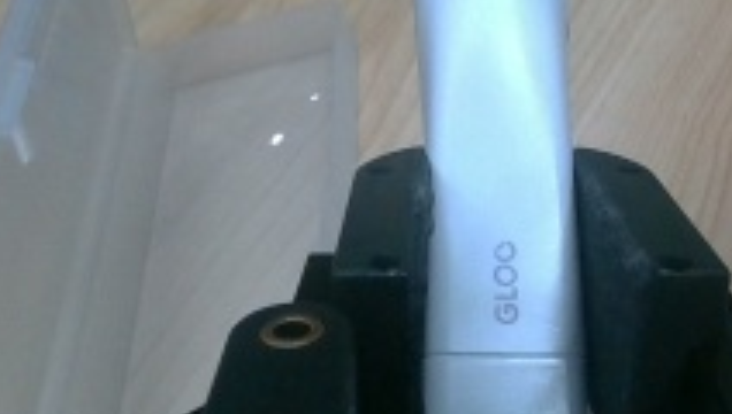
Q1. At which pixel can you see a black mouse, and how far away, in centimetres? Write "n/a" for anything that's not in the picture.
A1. n/a

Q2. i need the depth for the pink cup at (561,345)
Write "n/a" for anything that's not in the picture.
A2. n/a

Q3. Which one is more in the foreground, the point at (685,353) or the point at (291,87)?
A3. the point at (685,353)

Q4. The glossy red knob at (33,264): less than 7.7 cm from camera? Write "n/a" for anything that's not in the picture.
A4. n/a

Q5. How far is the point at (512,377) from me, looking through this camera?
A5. 8.8 cm

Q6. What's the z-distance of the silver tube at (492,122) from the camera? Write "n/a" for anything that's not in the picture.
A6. 9.8 cm

